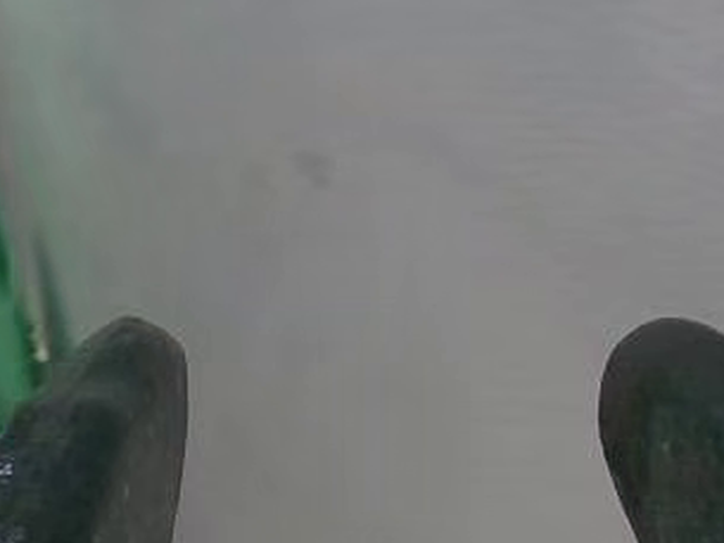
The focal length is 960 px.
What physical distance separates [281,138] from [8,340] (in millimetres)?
617

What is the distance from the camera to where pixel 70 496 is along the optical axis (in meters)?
0.065

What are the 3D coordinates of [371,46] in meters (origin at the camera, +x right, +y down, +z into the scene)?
(0.003, -0.082, 0.360)

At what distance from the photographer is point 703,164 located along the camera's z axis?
23.1cm

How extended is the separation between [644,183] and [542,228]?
0.152 feet

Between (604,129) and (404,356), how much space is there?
155 millimetres

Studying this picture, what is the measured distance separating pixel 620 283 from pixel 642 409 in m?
0.176

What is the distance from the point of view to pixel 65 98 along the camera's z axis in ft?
2.850

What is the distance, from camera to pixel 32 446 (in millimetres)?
69

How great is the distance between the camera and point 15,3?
38.33 inches

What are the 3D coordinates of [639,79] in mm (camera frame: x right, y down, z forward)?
(68, -47, 245)

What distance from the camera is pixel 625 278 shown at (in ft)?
0.861

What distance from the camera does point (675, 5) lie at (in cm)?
23.0

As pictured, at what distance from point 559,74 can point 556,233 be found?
0.045m

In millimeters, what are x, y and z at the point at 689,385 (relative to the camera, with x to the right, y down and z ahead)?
(29, 10, 86)

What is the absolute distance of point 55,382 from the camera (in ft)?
0.264

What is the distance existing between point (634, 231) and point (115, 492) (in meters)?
0.209

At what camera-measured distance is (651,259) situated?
0.252 metres
